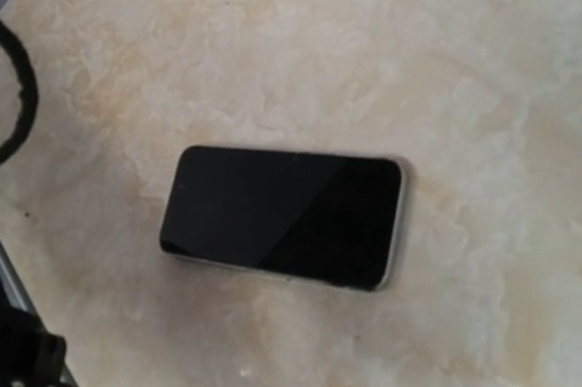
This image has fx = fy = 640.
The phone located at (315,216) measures 0.068 meters across.
